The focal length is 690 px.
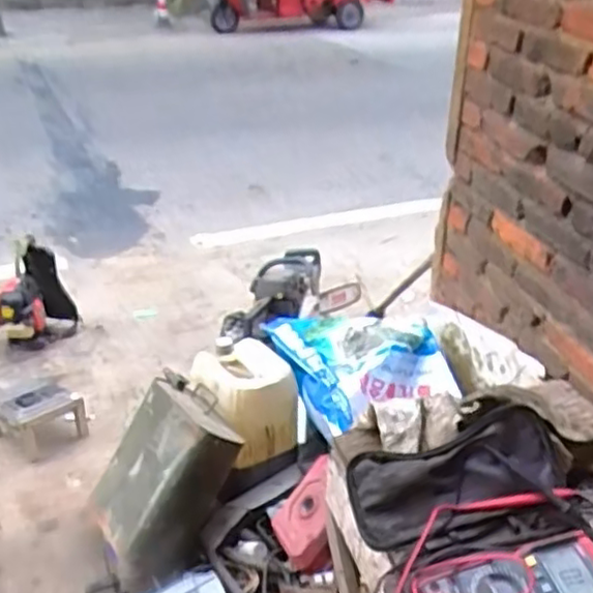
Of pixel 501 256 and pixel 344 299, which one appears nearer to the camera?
pixel 501 256

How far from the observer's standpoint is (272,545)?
1.615 meters

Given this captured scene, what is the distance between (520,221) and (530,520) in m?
0.869

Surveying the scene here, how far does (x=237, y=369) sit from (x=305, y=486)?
0.430 meters

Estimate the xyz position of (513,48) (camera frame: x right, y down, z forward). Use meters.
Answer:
(0.440, -0.502, 1.394)

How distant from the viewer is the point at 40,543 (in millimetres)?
1860

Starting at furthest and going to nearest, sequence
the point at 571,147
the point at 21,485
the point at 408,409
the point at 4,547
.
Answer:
the point at 21,485
the point at 4,547
the point at 571,147
the point at 408,409

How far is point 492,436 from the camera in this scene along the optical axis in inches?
30.35

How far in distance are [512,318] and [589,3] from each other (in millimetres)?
678

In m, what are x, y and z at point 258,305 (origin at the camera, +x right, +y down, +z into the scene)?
(-0.116, 0.028, 2.102)

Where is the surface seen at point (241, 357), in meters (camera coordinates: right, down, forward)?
(-0.151, 0.169, 1.910)

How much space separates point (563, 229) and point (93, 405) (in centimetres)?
201.8

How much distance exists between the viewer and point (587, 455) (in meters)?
0.818

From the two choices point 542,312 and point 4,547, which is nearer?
point 542,312

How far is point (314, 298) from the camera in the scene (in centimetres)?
221.4

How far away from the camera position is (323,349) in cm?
183.3

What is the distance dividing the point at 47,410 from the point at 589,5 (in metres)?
2.035

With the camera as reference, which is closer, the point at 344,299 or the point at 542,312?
the point at 542,312

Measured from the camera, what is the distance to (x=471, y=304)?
1.757 meters

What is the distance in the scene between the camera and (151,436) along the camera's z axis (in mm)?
1722

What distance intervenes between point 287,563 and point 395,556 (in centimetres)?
91.8

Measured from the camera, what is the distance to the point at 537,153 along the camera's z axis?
137.8cm

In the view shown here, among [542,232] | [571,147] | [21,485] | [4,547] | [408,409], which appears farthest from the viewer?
[21,485]
